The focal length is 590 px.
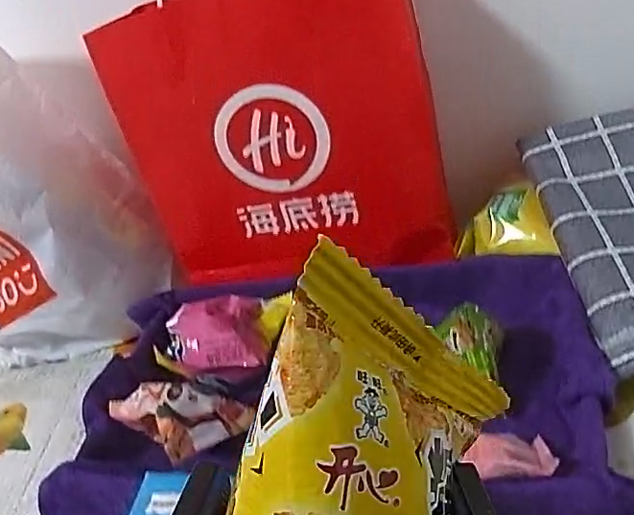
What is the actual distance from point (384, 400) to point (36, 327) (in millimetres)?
480

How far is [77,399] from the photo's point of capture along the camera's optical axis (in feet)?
1.56

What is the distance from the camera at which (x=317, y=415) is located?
93 millimetres

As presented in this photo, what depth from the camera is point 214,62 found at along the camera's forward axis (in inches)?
15.39

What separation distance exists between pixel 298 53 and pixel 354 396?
0.33 m

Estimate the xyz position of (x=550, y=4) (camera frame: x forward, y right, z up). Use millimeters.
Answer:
(433, 189, 216)

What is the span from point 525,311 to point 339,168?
0.17 metres

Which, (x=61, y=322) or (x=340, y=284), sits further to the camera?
(x=61, y=322)

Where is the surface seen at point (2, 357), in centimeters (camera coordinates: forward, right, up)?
(54.3, -32.6, -9.5)

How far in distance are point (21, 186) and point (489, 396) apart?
0.41 meters

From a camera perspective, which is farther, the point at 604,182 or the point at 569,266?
the point at 604,182

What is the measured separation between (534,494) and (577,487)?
22 millimetres

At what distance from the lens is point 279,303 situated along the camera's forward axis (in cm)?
45.9

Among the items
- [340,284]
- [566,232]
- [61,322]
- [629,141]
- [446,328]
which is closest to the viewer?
[340,284]

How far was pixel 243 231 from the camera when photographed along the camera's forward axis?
0.47 m

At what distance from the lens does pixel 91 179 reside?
47.8 cm

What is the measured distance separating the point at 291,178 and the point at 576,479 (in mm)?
284

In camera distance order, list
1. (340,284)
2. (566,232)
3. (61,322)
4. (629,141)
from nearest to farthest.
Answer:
(340,284)
(566,232)
(629,141)
(61,322)

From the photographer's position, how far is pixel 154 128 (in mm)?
426

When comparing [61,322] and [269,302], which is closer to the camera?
[269,302]

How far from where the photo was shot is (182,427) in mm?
352

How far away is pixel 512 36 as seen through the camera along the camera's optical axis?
45.5 cm

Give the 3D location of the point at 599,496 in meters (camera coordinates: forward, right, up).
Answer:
(0.249, 0.139, -0.114)
